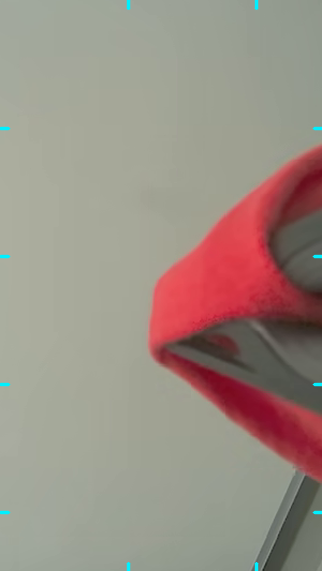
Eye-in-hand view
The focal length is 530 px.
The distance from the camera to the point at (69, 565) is 67.4cm.
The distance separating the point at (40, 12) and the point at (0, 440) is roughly 44.5cm.
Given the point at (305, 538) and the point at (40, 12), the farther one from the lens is the point at (305, 538).
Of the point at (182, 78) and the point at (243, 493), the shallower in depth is the point at (182, 78).
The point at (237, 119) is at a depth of 59.2cm.
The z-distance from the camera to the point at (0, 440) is 58.8cm.
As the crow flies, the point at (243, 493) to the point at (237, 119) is 51.0cm.
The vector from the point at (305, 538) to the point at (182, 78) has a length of 70.8cm.
